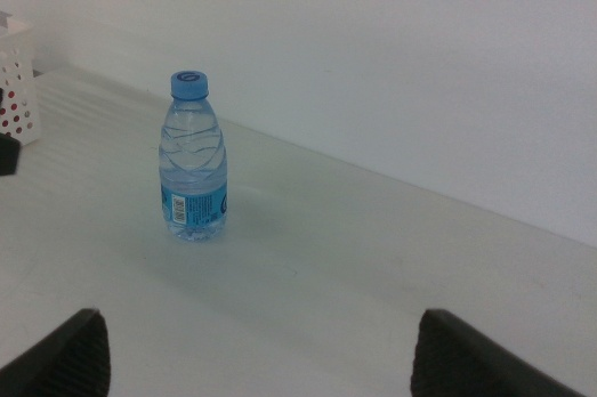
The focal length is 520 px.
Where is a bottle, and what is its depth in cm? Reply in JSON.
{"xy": [193, 158], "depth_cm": 45.7}
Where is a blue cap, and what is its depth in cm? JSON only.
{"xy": [187, 80], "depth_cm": 43.1}
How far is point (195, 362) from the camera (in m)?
0.41
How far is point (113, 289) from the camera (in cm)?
47.3
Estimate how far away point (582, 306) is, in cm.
47.0
